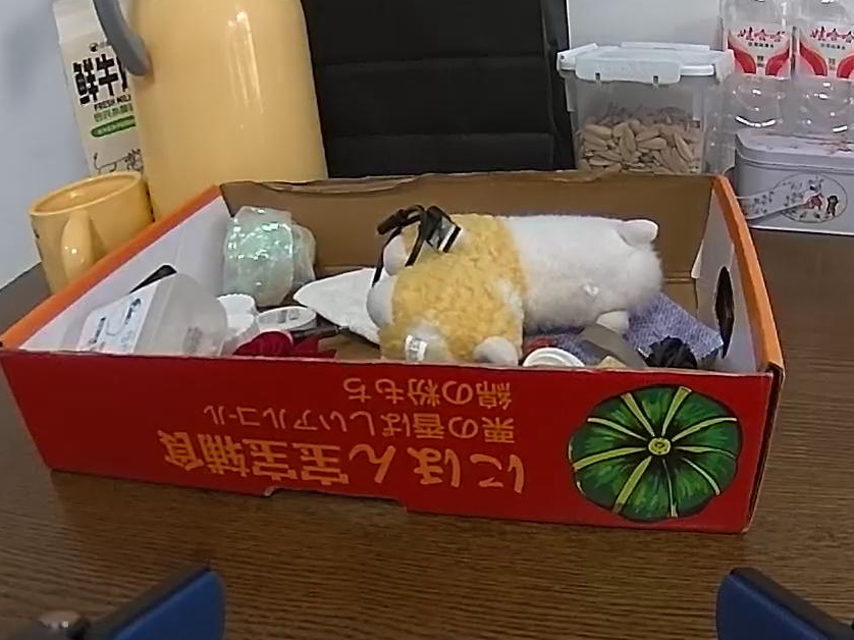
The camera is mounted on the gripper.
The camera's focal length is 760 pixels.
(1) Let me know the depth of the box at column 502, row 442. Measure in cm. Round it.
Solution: 26 cm
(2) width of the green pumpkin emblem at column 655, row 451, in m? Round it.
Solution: 0.06 m
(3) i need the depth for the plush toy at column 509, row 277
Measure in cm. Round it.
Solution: 30 cm
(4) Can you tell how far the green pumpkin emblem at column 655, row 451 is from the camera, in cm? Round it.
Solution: 25 cm
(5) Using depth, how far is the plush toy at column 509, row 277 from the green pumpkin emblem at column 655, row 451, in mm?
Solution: 94 mm
